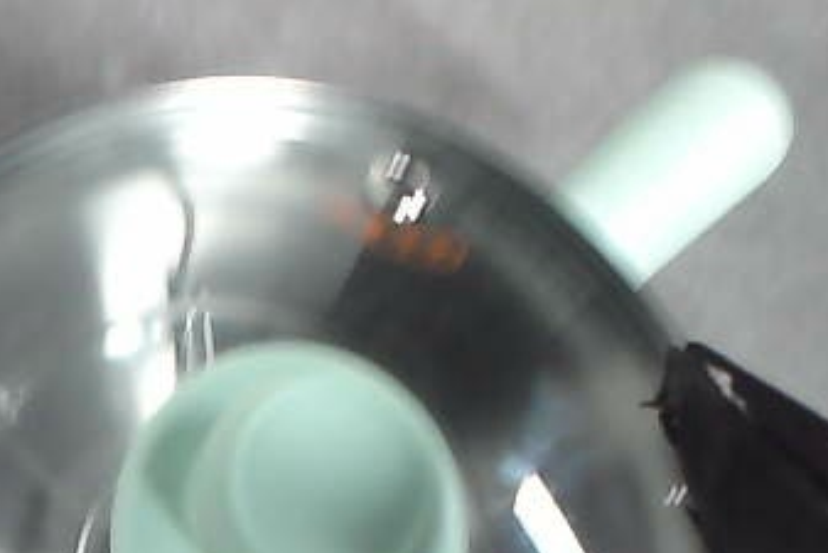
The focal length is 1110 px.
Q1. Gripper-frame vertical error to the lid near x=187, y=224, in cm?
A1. 2.2 cm down.

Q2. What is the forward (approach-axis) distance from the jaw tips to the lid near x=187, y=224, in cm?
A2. Approximately 8.6 cm.

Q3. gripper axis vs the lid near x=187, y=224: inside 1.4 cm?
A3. no

